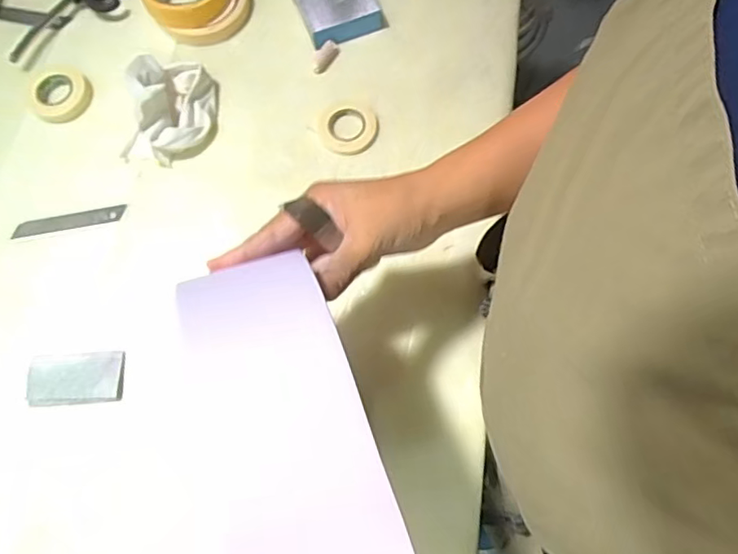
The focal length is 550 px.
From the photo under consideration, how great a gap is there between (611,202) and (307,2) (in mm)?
446

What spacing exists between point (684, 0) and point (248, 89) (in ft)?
1.40

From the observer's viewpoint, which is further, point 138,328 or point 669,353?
point 138,328

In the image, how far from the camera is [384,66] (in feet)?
1.75

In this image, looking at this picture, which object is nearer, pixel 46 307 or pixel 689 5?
pixel 689 5

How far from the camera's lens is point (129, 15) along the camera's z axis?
1.822ft

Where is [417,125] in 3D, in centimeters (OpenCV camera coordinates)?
(4.5, -14.0, 51.3)

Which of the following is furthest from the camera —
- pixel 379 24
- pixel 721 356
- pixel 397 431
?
pixel 379 24

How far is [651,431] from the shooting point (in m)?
0.17

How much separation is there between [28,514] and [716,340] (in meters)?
0.50

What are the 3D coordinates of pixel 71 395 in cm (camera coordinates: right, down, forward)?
(-23.6, 9.4, 43.8)

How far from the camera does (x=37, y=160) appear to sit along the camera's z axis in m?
0.51

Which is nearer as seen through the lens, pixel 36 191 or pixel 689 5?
pixel 689 5

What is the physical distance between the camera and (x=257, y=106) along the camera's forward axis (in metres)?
0.52

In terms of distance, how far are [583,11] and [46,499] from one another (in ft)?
4.70

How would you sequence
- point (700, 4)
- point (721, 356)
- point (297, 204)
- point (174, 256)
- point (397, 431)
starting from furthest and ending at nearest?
point (174, 256) > point (397, 431) > point (297, 204) > point (700, 4) > point (721, 356)

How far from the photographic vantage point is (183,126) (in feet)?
1.63

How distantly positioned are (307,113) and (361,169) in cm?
7.8

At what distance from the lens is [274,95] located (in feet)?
1.73

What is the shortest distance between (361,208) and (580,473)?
180 mm

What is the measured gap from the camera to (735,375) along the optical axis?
14.1 centimetres

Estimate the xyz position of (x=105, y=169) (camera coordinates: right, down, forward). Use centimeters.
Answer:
(-24.2, -9.9, 50.7)

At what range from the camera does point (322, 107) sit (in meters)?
0.52
